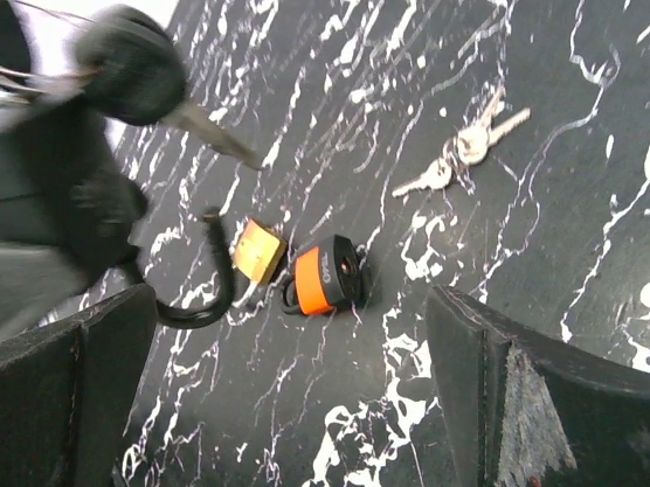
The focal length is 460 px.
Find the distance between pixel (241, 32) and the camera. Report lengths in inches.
20.2 in.
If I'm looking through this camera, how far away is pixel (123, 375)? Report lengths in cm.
11.9 cm.
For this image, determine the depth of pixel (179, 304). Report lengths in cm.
45.5 cm.
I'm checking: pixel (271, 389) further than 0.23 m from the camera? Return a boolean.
True
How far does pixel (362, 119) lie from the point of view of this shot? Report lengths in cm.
34.5 cm.
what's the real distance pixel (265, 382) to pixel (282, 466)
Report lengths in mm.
60 mm.
